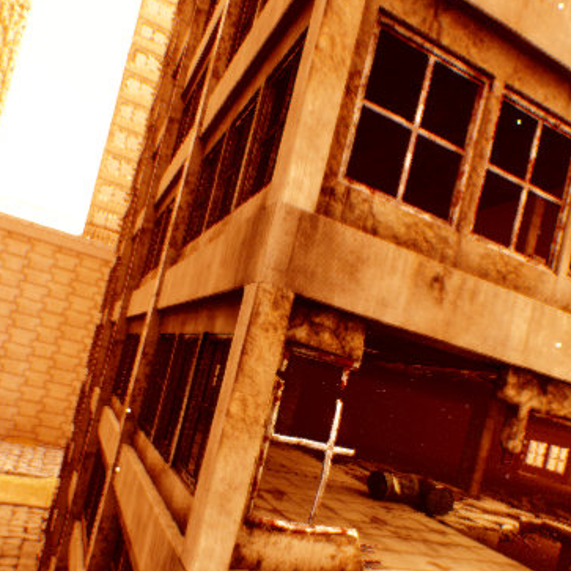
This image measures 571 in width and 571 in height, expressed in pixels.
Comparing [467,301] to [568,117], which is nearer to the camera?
[467,301]

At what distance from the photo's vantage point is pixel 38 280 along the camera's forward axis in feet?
144

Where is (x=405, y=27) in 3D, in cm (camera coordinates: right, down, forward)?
(105, -223, 497)

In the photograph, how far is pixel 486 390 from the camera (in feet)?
41.8

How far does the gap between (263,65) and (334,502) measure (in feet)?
20.6

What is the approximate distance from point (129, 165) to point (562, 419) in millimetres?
57500

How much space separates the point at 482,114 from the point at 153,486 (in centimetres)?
539

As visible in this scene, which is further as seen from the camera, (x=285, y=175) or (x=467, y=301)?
(x=467, y=301)

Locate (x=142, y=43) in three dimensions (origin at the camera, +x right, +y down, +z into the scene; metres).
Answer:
(-15.61, -25.47, 59.22)

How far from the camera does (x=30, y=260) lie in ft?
144

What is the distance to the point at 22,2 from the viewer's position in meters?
72.2

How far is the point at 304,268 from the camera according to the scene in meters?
4.18

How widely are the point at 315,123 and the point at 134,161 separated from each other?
5700 centimetres

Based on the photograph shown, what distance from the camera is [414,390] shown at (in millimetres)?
19691

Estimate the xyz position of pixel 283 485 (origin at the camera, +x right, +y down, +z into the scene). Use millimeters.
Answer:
(-29, 3397, 8067)

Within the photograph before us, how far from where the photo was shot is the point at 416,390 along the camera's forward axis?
19415 millimetres

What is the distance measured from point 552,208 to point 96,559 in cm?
1531

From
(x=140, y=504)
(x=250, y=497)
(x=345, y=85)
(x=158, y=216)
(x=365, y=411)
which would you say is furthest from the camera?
(x=365, y=411)

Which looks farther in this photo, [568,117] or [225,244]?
[568,117]

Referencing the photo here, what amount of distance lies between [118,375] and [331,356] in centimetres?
963

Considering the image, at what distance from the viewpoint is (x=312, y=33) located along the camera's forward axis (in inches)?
181

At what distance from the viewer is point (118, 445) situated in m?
8.01

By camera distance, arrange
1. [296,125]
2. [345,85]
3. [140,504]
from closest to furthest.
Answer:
[296,125] → [345,85] → [140,504]
